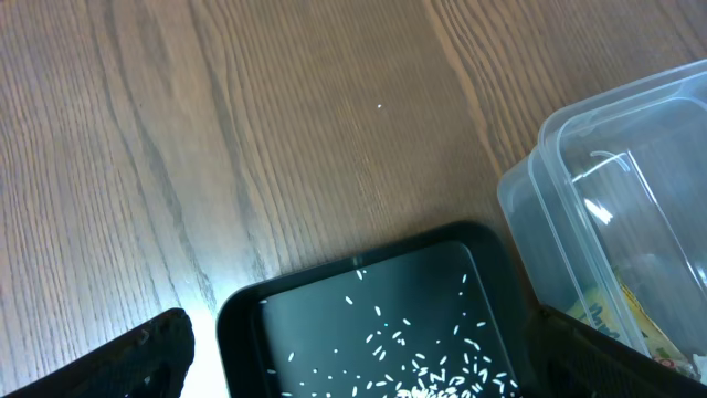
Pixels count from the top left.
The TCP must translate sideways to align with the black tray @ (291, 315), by 0.046 m left.
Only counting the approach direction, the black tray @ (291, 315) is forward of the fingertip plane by 0.124 m.
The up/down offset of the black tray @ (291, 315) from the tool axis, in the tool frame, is 0.115 m down.
